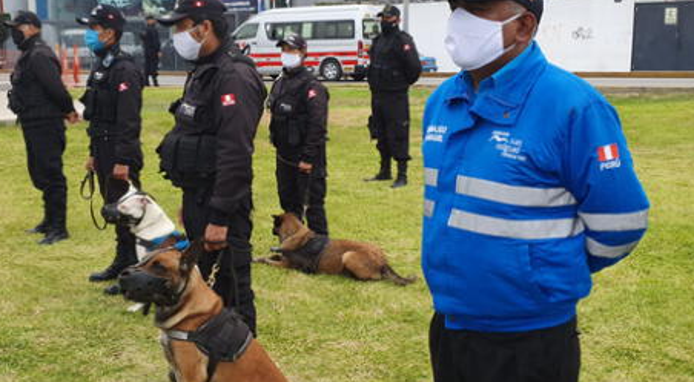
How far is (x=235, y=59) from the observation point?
356 centimetres

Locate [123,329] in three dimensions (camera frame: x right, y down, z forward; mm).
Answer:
(-1442, 891, 4538)

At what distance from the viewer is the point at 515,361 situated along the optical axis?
2.05 m

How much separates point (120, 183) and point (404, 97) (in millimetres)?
4466

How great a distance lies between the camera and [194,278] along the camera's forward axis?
3061mm

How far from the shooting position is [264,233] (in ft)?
22.6

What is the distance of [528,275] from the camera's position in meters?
1.96

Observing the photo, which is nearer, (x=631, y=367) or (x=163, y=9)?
(x=631, y=367)

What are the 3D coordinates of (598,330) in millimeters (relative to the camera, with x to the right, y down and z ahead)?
(1574, 875, 4535)

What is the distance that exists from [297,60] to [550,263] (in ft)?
15.0

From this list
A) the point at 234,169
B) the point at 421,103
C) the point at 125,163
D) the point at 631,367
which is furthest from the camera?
the point at 421,103

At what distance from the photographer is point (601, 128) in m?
1.93

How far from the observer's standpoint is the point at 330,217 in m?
7.51

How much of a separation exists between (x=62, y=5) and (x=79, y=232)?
150ft

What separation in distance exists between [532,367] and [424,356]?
219cm

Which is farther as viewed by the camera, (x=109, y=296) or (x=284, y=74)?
(x=284, y=74)

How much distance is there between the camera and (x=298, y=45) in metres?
6.19

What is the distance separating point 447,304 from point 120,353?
107 inches

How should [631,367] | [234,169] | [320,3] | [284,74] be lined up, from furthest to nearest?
[320,3] > [284,74] > [631,367] > [234,169]

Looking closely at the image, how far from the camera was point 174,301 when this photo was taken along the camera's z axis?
2.99 meters

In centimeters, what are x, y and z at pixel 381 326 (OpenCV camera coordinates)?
(22, 87, 462)

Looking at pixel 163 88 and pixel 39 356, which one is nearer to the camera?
pixel 39 356

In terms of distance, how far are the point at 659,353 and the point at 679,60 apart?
28.0 metres
